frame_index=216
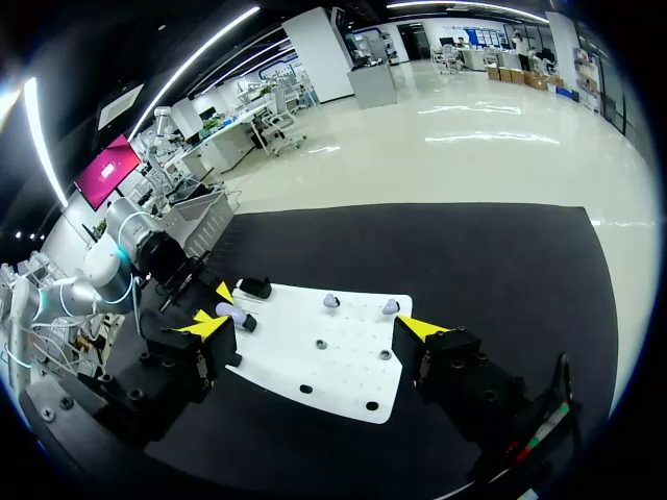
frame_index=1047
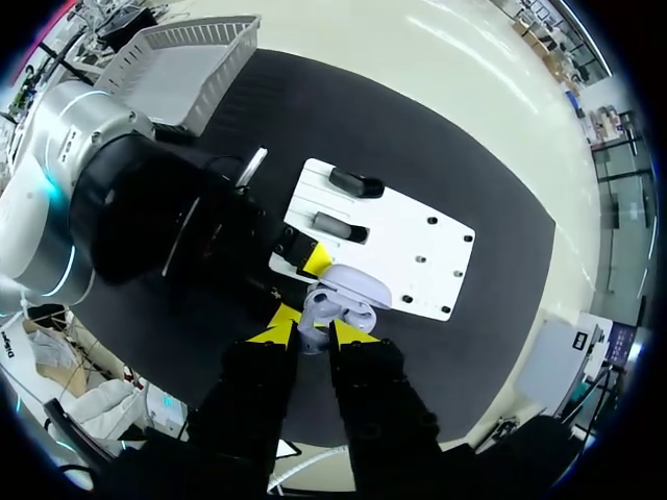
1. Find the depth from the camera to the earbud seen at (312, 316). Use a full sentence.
The photo places the earbud seen at (312, 316) at a depth of 12.6 cm.
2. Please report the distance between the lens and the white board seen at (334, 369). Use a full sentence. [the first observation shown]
The white board seen at (334, 369) sits 22.8 cm from the camera.
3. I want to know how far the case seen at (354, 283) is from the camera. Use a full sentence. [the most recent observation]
Seen from the camera, the case seen at (354, 283) lies at a depth of 12.5 cm.
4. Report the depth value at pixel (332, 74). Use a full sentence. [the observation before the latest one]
Relative to the camera, pixel (332, 74) sits at a depth of 382.8 cm.
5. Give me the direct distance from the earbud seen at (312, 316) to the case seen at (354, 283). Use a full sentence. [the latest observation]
Between the earbud seen at (312, 316) and the case seen at (354, 283), the distance is 3.2 cm.
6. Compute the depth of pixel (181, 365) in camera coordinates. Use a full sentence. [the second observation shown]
From the look of it, pixel (181, 365) is 26.9 cm from the camera.
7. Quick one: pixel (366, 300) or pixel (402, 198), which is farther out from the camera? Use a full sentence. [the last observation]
Of pixel (402, 198) and pixel (366, 300), the camera is farther from pixel (402, 198).
